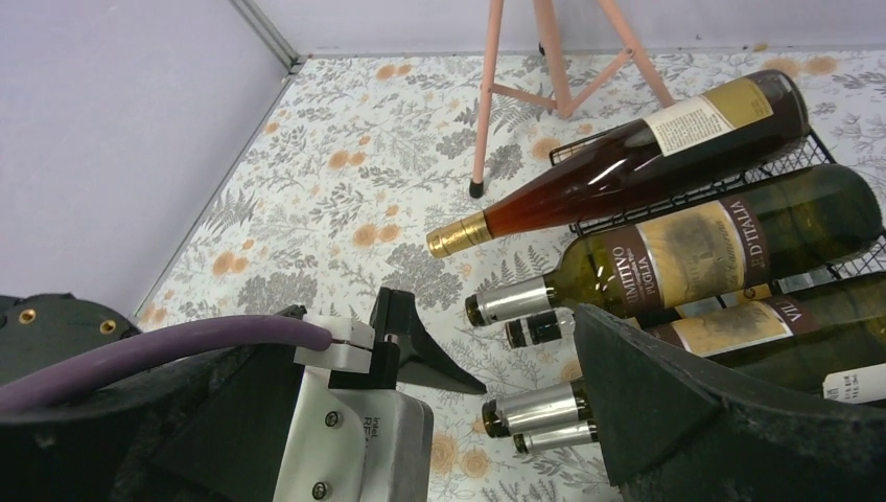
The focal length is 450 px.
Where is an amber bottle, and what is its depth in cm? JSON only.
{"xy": [626, 158], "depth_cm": 37.1}
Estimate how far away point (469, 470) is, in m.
0.472
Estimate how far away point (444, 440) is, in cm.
49.6
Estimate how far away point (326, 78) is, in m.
0.912
